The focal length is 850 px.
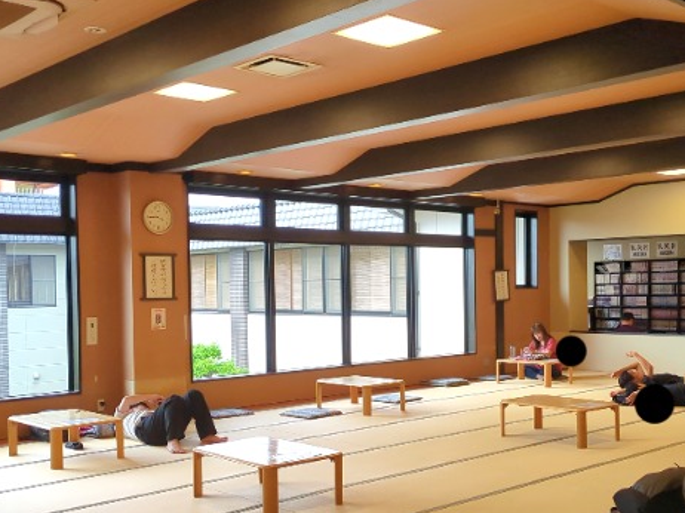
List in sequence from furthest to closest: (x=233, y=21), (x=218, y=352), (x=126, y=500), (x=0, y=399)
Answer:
(x=218, y=352)
(x=0, y=399)
(x=126, y=500)
(x=233, y=21)

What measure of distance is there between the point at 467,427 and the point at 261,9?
186 inches

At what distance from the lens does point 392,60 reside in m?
5.47

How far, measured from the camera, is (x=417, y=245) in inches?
448

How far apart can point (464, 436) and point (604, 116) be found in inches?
112

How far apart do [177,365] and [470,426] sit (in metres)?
3.05

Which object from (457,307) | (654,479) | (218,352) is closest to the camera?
(654,479)

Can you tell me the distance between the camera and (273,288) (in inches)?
383

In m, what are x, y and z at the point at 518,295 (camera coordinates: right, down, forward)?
(2.62, 0.59, 12.62)

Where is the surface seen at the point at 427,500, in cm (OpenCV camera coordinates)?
(51, 145, 499)

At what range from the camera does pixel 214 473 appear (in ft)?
19.3

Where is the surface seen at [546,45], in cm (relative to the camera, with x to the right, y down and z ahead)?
(119, -123, 503)

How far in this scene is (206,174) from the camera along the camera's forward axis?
909 cm

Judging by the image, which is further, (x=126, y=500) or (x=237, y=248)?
(x=237, y=248)

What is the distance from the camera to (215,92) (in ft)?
21.1

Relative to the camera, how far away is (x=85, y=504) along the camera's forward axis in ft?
16.8

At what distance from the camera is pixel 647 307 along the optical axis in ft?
43.0

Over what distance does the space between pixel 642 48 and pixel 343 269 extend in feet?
20.8

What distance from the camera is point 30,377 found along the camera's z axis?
8009 mm

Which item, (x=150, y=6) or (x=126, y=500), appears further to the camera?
(x=126, y=500)

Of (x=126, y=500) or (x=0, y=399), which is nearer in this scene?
(x=126, y=500)

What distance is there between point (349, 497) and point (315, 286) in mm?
5353

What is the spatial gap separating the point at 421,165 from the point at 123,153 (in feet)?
9.19
